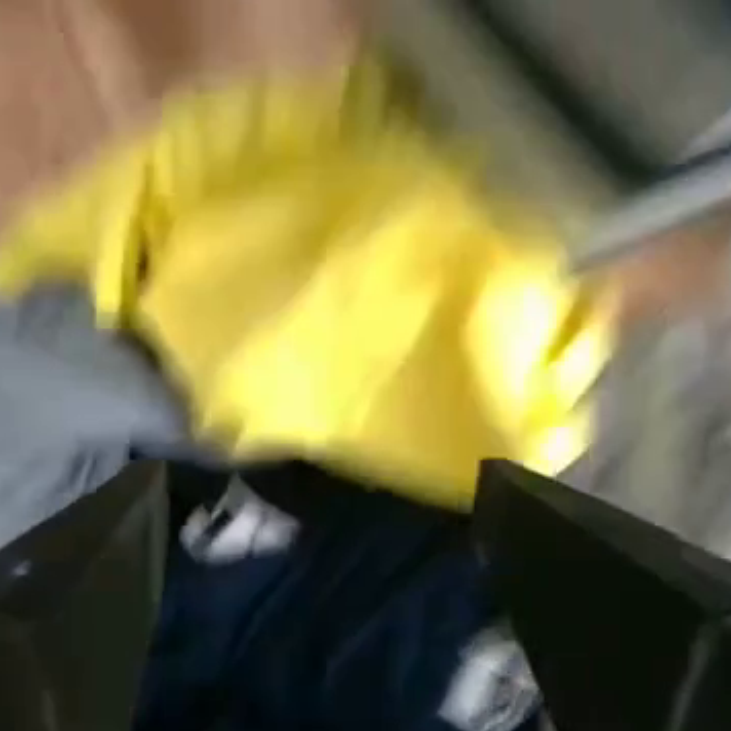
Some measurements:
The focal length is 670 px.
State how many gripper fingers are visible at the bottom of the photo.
Two gripper fingers
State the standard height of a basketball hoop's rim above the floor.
10 feet (about 3.05 m)
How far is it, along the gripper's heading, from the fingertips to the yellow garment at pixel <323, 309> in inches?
6.5 inches ahead.
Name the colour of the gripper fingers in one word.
Black
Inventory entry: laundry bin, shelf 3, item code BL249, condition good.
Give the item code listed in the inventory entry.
BL249
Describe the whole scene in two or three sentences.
A blurry close-up shows a bright yellow piece of fabric in the middle, above dark navy fabric with whitish patches. Grey material lies on both sides, and two dark gripper fingers reach in from the lower corners.
